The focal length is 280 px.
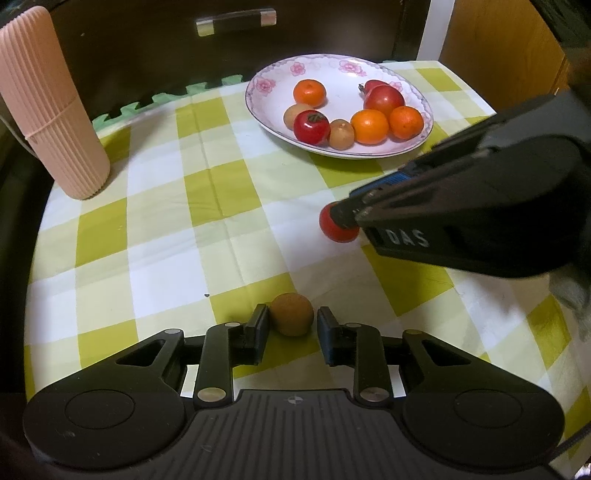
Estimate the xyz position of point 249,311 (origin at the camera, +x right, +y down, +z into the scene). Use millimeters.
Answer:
(-29, 39, 171)

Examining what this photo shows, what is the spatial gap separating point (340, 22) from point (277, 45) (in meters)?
0.09

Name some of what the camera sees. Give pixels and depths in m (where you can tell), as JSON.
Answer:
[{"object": "round brown fruit", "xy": [292, 314], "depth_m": 0.146}, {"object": "floral plate", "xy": [259, 89], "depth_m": 0.242}, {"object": "wooden panel", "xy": [499, 37]}, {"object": "tall pink ribbed cylinder", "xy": [48, 111]}]

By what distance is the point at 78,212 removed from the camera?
20.0 cm

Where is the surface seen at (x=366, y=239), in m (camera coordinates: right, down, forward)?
(0.052, -0.008, 0.199)

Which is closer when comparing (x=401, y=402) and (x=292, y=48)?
(x=401, y=402)

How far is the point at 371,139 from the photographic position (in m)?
0.22

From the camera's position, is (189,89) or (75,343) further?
(189,89)

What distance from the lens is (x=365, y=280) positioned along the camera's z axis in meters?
0.18

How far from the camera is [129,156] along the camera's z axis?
232 millimetres

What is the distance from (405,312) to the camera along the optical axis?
0.17 meters

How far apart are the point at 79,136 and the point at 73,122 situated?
15 mm

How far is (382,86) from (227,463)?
0.28 meters

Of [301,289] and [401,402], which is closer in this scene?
[401,402]

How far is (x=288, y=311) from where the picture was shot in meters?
0.15

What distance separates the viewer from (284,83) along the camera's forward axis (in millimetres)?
265

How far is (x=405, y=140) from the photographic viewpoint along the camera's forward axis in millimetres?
224

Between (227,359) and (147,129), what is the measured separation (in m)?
0.28
